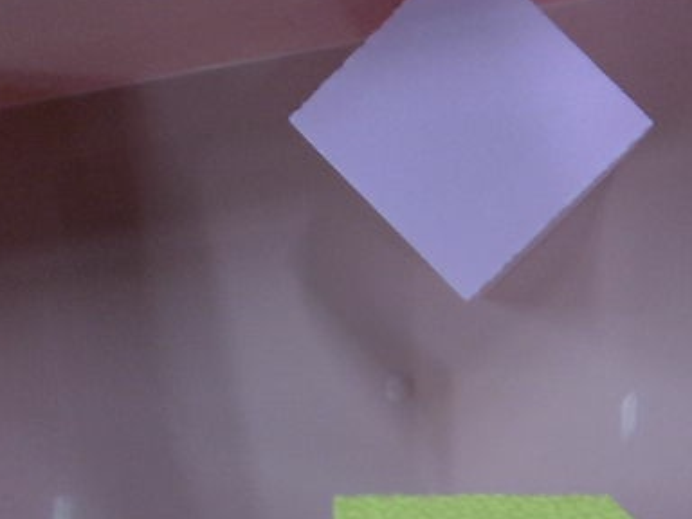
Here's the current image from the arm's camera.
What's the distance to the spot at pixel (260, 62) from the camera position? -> 0.271 m
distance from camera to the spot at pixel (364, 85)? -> 0.203 m
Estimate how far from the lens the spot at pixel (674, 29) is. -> 0.245 m
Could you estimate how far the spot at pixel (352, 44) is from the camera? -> 0.266 m
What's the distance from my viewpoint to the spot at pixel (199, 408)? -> 0.274 m
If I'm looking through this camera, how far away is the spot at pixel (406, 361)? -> 0.261 m
